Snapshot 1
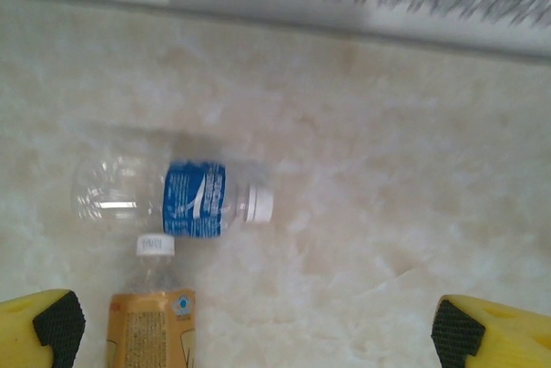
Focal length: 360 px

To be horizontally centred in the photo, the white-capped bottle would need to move right.
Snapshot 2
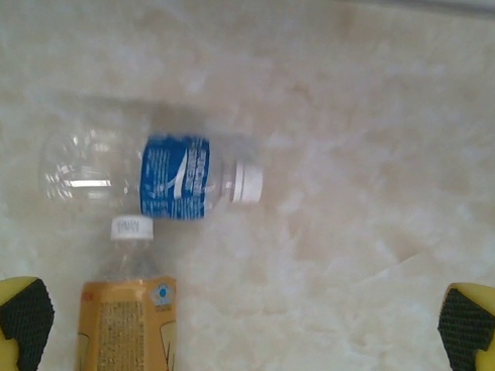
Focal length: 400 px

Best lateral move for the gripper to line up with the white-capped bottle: left.
